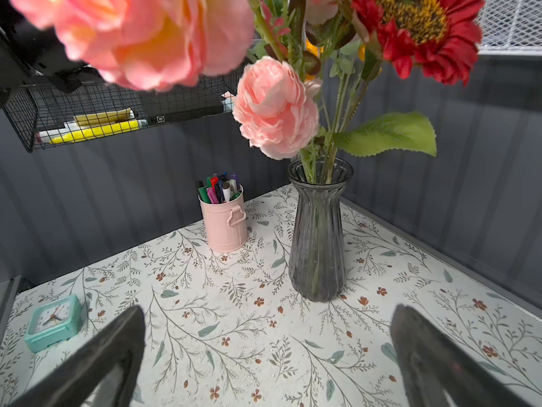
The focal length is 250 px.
Say whether the arm needs to shift left or right to align with the vase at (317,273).
=> Right
What's the forward offset of the vase from the fingertips along the tool axis?
=> 238 mm
if the hand moves 260 mm straight ahead, does it still fall short of the pink flower at (274,109)
True or false?
=> False
Is the arm lined up on the pink flower at (274,109), give or take 18 mm? True or false?
=> False
